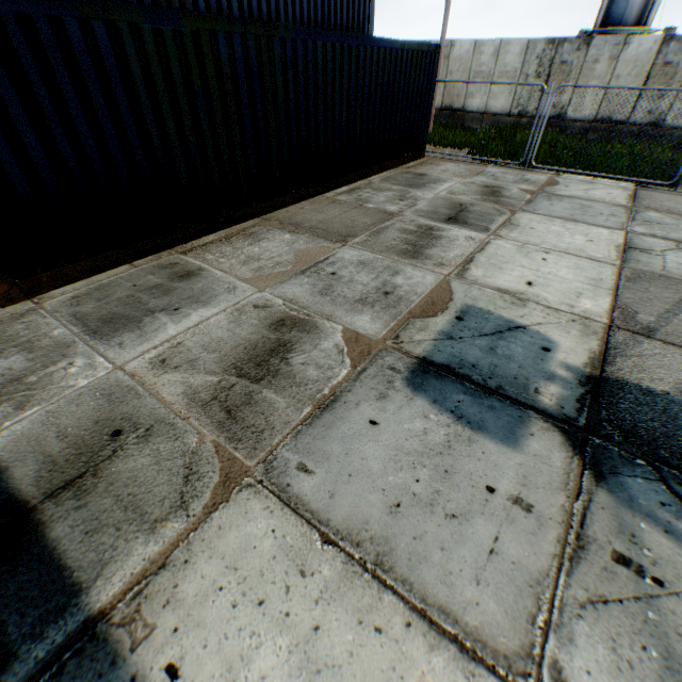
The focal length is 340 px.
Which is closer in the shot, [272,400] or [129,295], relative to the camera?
[272,400]

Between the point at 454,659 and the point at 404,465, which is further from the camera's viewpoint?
the point at 404,465

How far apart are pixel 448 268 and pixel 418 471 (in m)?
3.65

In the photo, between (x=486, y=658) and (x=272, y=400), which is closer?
(x=486, y=658)

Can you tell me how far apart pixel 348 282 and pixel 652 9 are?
36.3 meters

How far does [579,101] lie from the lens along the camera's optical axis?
15398 millimetres

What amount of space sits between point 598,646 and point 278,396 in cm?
266

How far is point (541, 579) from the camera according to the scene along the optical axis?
82.5 inches

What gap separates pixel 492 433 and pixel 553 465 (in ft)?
1.59

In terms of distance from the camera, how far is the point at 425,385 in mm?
3369

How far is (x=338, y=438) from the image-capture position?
287 centimetres

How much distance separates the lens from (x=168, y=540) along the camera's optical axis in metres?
2.23

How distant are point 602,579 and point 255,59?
784cm

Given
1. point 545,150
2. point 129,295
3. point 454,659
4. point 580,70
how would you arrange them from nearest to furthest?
point 454,659
point 129,295
point 545,150
point 580,70

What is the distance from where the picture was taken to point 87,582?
6.70 ft

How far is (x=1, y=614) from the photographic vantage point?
192 cm

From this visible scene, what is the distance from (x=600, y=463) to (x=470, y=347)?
1.55m

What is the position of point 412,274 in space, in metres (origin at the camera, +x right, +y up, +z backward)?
(1.09, 1.01, -5.19)

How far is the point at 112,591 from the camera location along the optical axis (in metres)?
2.01

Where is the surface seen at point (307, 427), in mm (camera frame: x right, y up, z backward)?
(-290, -751, -2947)

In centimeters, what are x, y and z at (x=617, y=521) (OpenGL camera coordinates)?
(192, -126, -237)

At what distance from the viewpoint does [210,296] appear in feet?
15.1

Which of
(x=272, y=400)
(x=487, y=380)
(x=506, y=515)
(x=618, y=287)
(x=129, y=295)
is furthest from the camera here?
(x=618, y=287)
